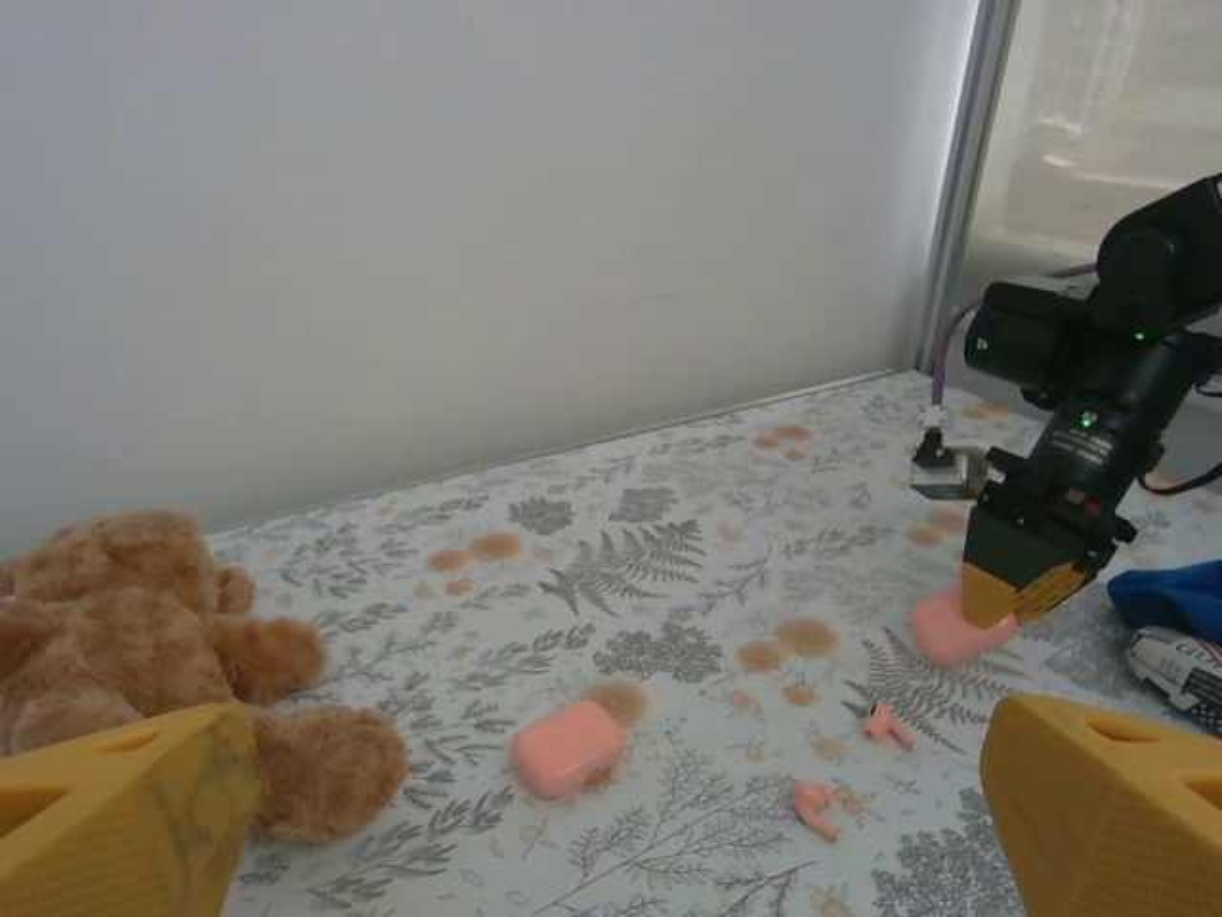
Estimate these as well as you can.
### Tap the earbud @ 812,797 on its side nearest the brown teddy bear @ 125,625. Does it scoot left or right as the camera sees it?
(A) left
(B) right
(B) right

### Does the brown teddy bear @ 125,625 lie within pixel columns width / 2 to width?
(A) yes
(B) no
(B) no

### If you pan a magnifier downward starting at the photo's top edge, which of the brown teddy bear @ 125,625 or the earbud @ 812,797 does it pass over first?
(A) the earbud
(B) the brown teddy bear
(B) the brown teddy bear

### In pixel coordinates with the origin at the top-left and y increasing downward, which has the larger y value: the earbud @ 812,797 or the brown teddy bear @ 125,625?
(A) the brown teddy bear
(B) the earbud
(B) the earbud

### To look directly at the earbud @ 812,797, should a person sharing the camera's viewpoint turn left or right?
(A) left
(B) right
(B) right

